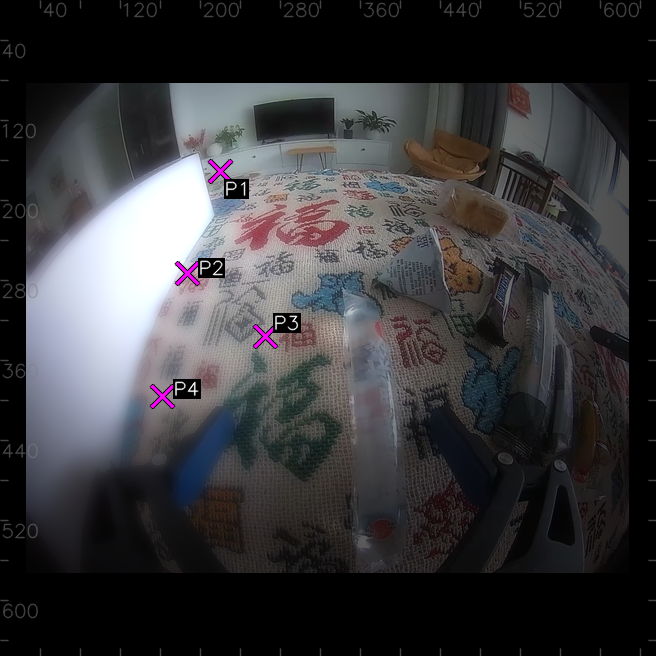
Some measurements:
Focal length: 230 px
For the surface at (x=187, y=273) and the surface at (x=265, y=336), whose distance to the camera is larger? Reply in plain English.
The surface at (x=187, y=273) is further.

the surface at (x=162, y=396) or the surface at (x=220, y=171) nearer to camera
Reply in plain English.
The surface at (x=162, y=396) is nearer the lens.

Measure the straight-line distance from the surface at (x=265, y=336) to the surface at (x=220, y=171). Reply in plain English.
112.2 inches or so.

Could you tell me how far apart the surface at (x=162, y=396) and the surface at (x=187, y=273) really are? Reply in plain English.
Looks like 4.9 inches.

